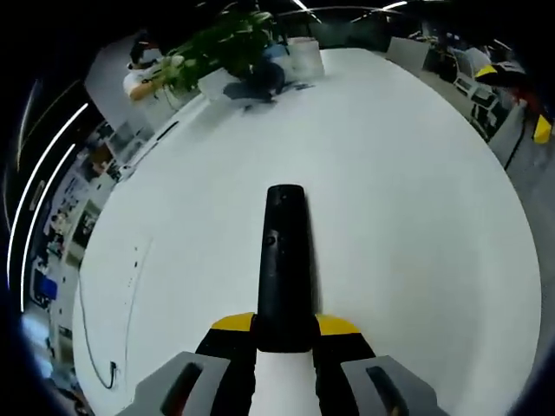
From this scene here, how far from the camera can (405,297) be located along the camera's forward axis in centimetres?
11.4

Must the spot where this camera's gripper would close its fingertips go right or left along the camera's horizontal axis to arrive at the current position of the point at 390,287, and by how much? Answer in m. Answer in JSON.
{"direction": "right", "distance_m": 0.083}

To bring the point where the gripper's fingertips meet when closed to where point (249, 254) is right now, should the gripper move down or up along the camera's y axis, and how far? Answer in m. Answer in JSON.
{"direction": "up", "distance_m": 0.021}

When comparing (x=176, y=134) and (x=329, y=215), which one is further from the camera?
(x=176, y=134)

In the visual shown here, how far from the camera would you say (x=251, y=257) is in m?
0.170

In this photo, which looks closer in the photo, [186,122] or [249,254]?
[249,254]

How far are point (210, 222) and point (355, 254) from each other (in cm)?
16.7

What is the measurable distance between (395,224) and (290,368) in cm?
15.2

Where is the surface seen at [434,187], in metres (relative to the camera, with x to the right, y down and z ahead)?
(0.160, -0.039, 0.150)

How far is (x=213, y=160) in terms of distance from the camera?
0.932 feet

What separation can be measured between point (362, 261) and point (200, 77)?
0.532m

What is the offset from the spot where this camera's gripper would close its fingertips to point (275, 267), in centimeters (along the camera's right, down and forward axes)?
(-0.6, -1.9, 0.3)

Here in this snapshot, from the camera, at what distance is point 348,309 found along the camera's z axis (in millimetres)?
124

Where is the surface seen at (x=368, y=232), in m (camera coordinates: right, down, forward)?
(0.071, 0.008, 0.150)

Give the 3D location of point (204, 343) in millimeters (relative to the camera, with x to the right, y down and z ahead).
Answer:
(-38, 54, 64)

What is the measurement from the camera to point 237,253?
6.98 inches

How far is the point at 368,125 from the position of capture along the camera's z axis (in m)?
0.228

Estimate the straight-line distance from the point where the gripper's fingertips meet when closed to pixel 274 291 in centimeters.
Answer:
1.1

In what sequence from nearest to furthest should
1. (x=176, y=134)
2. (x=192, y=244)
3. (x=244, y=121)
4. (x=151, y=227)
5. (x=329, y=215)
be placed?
(x=329, y=215)
(x=192, y=244)
(x=151, y=227)
(x=244, y=121)
(x=176, y=134)

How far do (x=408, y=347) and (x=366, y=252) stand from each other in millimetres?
90

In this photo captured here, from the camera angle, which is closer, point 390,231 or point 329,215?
point 390,231

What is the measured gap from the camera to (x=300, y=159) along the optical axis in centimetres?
22.1

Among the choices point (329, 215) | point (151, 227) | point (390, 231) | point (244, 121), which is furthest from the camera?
point (244, 121)

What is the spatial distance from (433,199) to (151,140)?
3.201 feet

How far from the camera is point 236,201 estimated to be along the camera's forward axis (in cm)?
21.4

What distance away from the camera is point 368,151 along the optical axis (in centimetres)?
20.0
